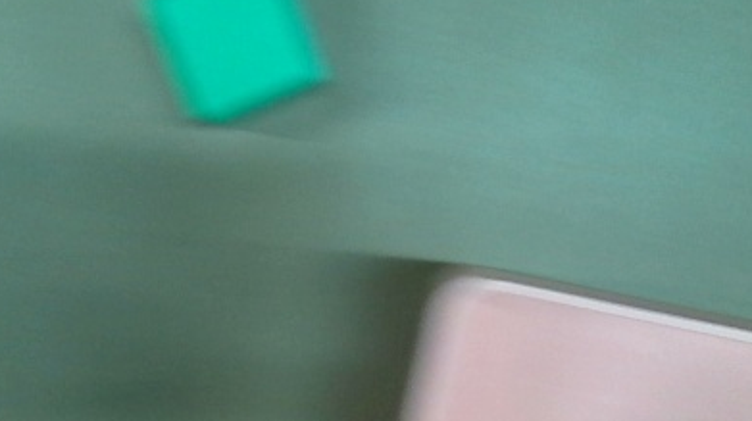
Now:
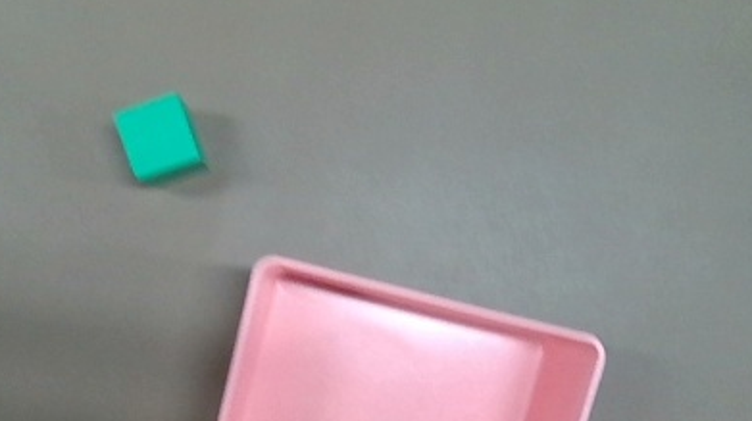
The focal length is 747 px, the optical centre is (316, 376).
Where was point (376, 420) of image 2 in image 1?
out of view
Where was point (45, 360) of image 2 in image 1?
[76, 417]
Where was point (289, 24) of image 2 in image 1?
out of view
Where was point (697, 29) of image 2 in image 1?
out of view
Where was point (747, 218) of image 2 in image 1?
out of view
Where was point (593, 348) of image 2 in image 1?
out of view
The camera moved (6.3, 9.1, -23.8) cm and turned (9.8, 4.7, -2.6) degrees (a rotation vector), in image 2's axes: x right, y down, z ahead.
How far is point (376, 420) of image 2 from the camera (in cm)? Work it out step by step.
Match in image 1: out of view, so can't triangulate
Depth by eye ≈ 60.0 cm
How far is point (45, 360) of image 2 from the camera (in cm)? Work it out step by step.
Match in image 1: (76, 417)
Lens distortion: small
Without the rotation = (76, 417) rotated by (-9.8, -4.7, 2.6) degrees = (-5, 538)
Disparity in y = 538 - 360 = 178 px
Pixels from centre = 538 - 376 = 162 px
Depth = (focal length × move down - pixels from centre × move ahead) / disparity = (747 × 9.1 - 162 × (-23.8)) / 178 = (6797.7 - (-3855.6)) / 178 = 10653.3 / 178 = 59.8 cm
